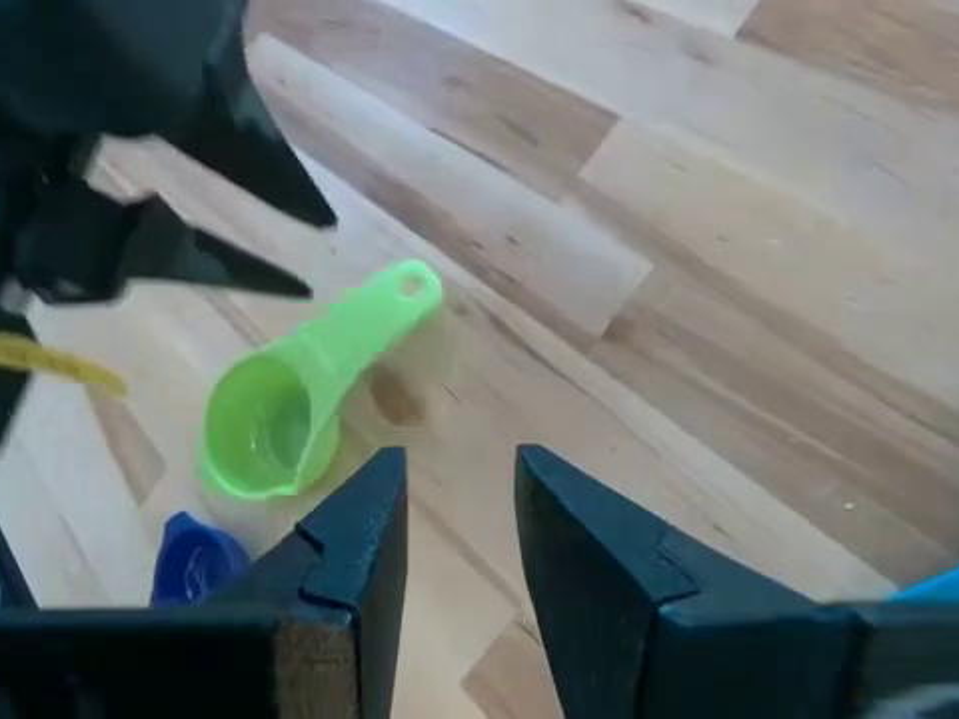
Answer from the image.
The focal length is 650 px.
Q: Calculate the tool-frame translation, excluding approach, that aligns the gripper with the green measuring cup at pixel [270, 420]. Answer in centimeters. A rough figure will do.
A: 7 centimeters left / 7 centimeters down.
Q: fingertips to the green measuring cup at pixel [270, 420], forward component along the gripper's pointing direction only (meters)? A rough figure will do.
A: 0.18 meters.
